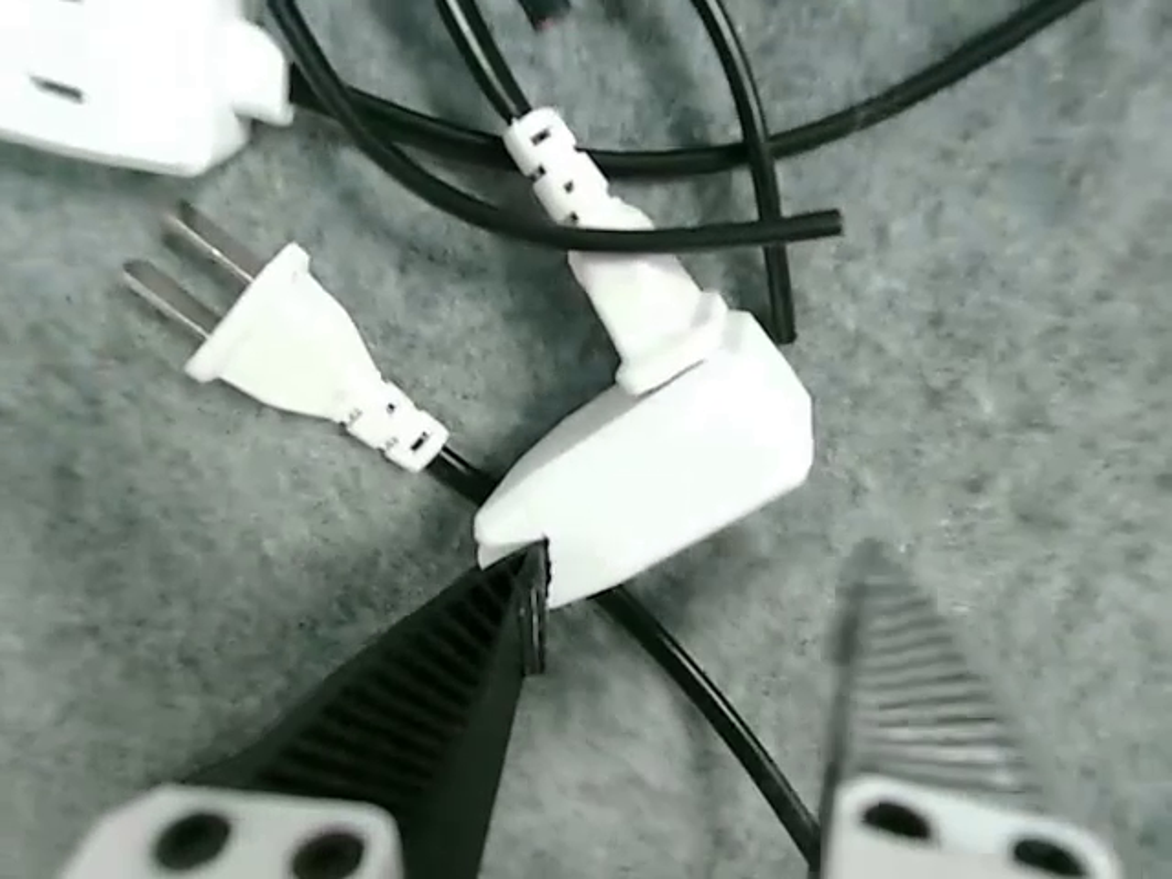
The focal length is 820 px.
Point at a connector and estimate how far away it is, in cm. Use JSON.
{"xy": [286, 347], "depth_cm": 12.1}
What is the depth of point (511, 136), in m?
0.104
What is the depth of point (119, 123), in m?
0.105
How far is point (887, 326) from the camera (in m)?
0.117
